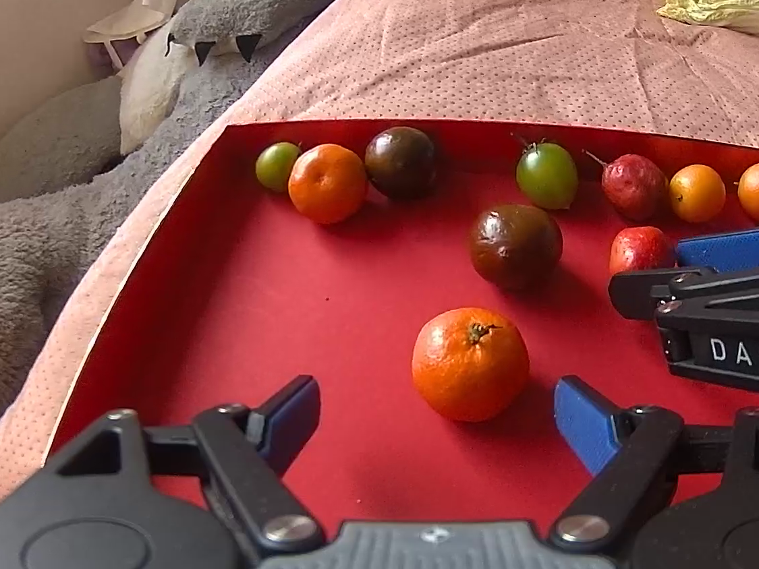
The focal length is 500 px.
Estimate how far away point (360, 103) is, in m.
0.322
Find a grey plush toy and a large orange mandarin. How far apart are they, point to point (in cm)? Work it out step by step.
Grey plush toy: pixel (93, 199), depth ≈ 60.8 cm
Large orange mandarin: pixel (471, 364), depth ≈ 16.1 cm
Gap across the image ≈ 53.5 cm
Depth gap = 60.8 - 16.1 = 44.7 cm
Distance = sqrt(gap across the image^2 + depth gap^2) = sqrt(53.5^2 + 44.7^2) = 69.7 cm
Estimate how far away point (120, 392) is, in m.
0.177
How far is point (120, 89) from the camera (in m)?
0.816
